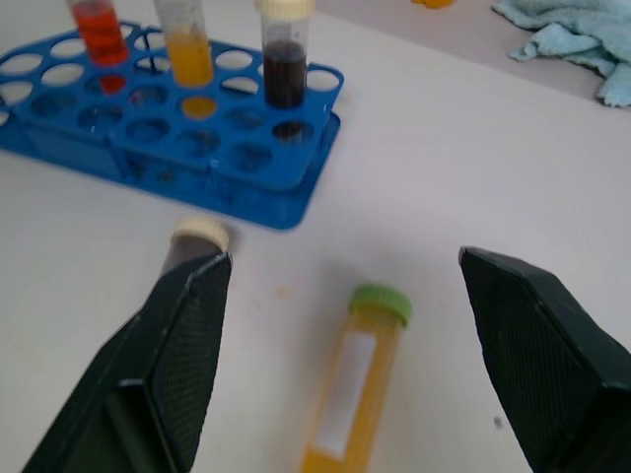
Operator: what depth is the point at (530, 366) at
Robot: The range from the camera to the point at (530, 366) is 70 mm.
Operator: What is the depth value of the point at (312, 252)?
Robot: The camera sees the point at (312, 252) at a depth of 256 mm.
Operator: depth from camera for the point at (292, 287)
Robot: The range from the camera to the point at (292, 287) is 240 mm.
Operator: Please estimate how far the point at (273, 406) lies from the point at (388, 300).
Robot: Straight-line distance, the point at (273, 406) to the point at (388, 300): 80 mm.
